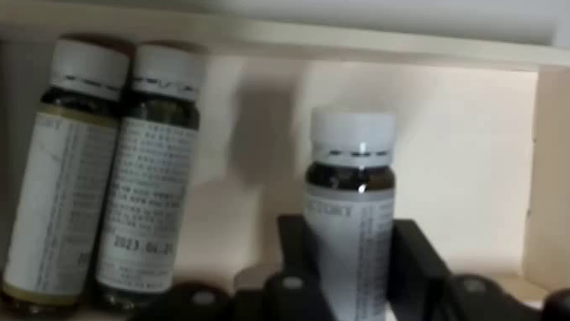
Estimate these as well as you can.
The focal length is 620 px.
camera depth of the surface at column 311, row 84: 21.7cm
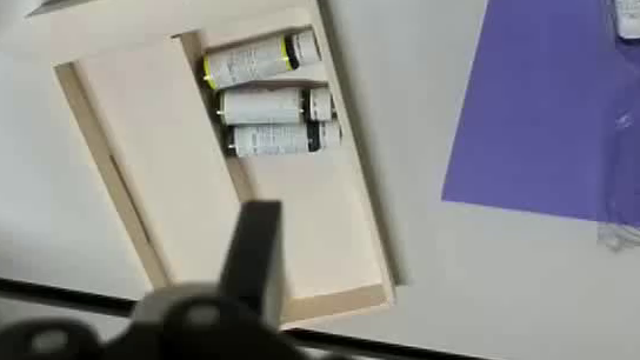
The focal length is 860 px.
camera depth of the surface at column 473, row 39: 57.4cm
